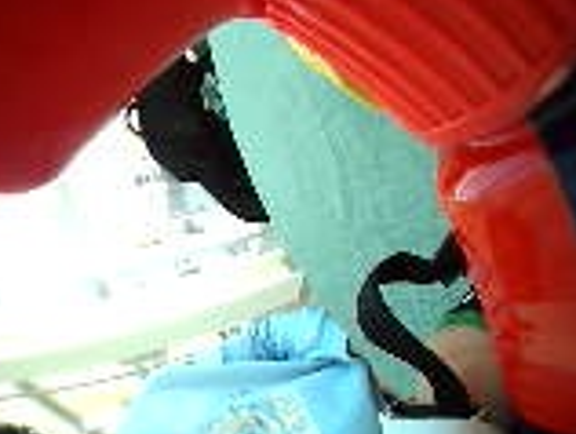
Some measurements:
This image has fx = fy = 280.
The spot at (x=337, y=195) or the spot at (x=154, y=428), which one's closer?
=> The spot at (x=337, y=195) is nearer the lens.
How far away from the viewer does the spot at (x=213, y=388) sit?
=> The depth is 17.5 in.
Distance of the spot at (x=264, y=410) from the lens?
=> The camera is 15.8 in from the spot at (x=264, y=410).
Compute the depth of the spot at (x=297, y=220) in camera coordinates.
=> Roughly 14.2 in.
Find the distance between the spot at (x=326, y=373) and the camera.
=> 17.2 in.
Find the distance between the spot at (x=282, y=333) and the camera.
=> I'd say 20.3 in.
